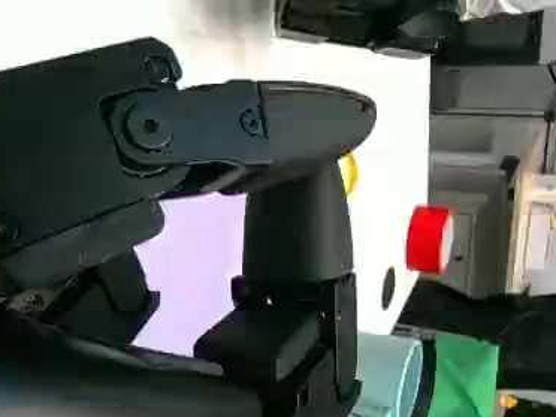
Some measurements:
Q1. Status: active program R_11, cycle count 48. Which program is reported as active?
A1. Program R_11.

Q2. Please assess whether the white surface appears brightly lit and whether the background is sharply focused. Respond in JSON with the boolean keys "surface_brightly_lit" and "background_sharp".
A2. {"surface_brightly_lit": true, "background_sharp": false}

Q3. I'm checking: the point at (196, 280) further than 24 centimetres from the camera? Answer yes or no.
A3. yes

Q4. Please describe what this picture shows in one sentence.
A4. A black mechanical gripper extends over a bright white surface with a lavender area, near a red rounded object, a pale teal cylindrical object and a green item, with a cluttered room in the background.

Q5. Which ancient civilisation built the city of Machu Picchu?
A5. Machu Picchu was built by the Inca civilisation.

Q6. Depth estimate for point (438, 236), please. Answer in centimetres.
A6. Looks like 79.4 centimetres.

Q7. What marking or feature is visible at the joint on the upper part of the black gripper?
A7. The joint has a round, disc-shaped feature with a small fastener at its centre.

